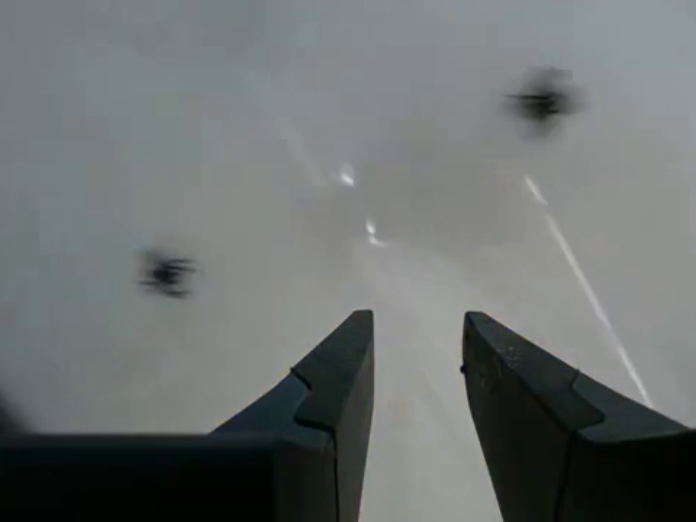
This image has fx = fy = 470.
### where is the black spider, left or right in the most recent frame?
Left

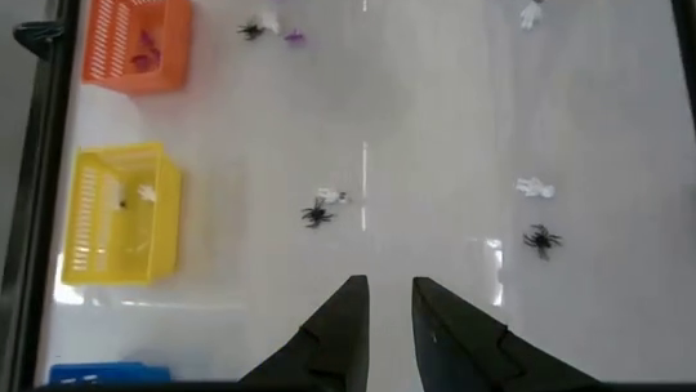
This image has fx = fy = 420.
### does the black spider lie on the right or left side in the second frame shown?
Right

